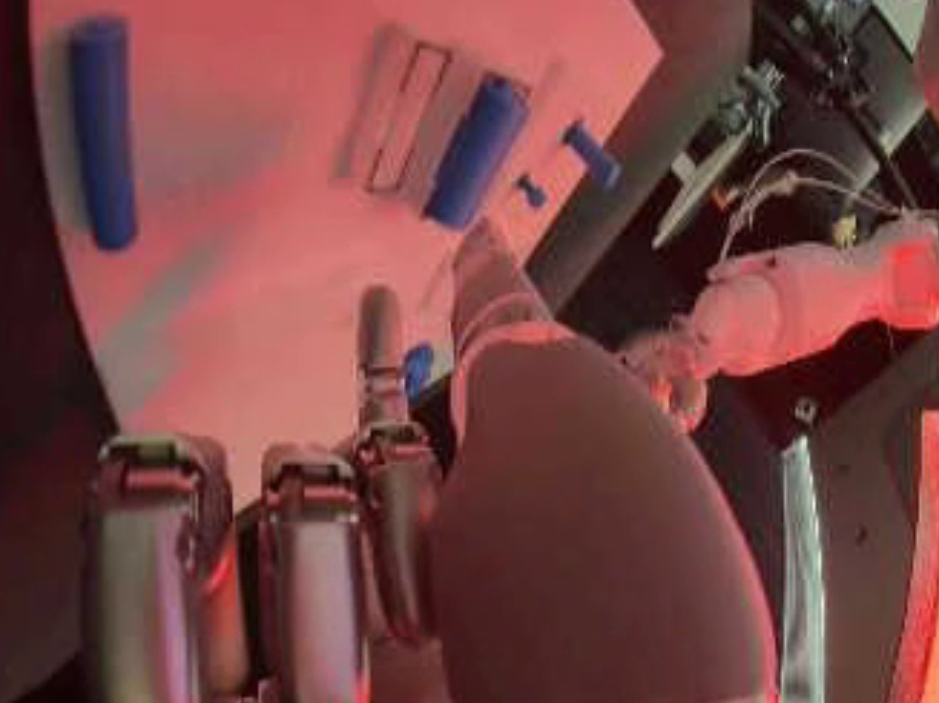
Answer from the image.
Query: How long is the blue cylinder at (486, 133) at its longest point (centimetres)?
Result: 6.0 cm.
